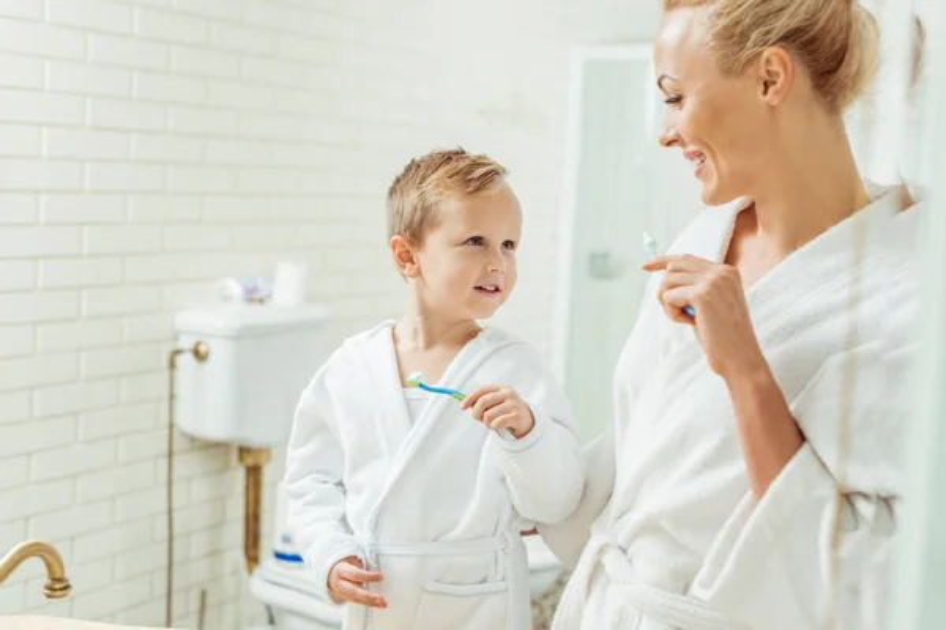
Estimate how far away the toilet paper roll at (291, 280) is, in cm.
262.1
